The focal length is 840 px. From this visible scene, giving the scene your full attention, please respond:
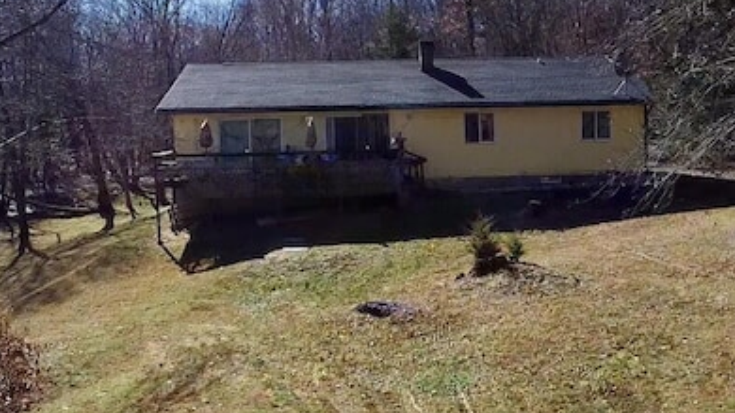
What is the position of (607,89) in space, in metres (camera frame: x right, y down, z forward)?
(6.87, -3.34, 23.52)

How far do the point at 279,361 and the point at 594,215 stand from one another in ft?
38.2

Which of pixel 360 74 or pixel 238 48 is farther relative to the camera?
pixel 238 48

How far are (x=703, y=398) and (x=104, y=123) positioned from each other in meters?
24.2

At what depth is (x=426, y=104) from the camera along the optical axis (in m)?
22.8

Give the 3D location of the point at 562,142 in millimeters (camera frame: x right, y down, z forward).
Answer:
(5534, -1818, 23434)

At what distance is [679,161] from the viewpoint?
10365 millimetres

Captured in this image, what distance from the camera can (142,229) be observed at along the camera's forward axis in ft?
81.7

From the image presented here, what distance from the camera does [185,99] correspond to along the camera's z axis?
23300 millimetres

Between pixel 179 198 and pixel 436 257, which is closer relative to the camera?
pixel 436 257

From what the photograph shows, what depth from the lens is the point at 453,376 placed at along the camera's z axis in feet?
33.4

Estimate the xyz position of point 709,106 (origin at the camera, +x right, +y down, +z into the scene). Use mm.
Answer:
(5635, -1644, 13490)

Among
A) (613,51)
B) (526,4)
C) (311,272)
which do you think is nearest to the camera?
(613,51)

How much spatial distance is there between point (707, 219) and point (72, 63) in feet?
55.6

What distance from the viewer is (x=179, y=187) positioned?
72.6 feet

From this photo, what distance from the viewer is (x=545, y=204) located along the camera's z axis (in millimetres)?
21816

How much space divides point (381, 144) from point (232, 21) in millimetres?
25289

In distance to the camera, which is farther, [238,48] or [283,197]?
[238,48]

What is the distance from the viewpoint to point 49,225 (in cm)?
3240

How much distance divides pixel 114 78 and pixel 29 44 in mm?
12140

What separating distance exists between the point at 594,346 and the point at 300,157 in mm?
12862

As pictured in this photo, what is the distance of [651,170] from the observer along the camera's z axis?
11.7 metres

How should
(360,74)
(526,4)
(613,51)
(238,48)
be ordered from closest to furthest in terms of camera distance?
(613,51)
(360,74)
(526,4)
(238,48)
